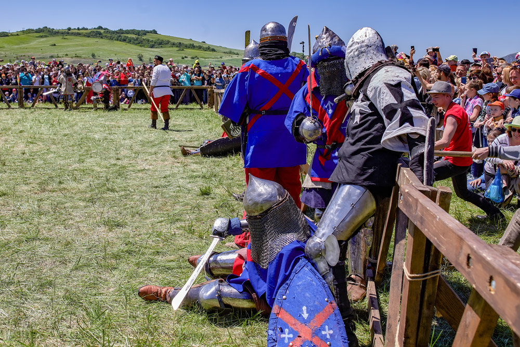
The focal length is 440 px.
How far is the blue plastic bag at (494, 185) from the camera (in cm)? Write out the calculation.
Edges: (499, 167), (484, 196)
Real span ≈ 34.5 cm
Span in pixels = √((499 - 484)² + (196 - 167)²) = 33 px
Distance from the camera = focal length · real span / span in pixels = 440 · 34.5 / 33 = 460.0 cm
